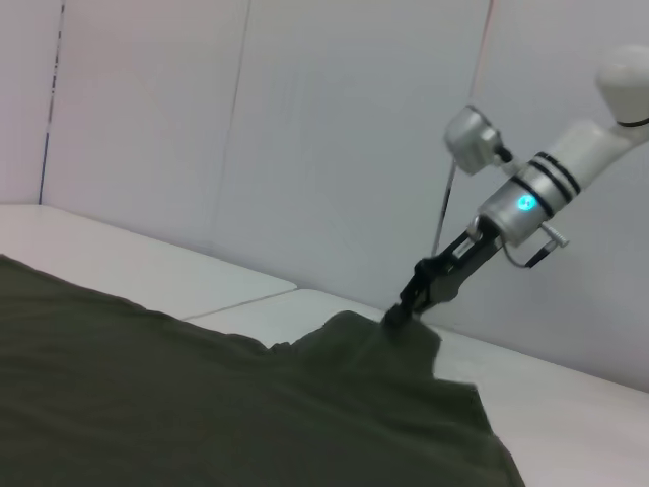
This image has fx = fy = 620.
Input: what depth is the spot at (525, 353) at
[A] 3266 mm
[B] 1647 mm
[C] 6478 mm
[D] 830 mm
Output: [D]
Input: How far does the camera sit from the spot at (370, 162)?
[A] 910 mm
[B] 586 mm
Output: [A]
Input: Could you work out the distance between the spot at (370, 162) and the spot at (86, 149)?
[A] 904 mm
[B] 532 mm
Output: [B]
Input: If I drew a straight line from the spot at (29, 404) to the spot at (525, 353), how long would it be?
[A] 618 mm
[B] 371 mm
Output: [A]
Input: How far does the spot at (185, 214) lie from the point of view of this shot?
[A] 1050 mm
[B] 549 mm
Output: [A]
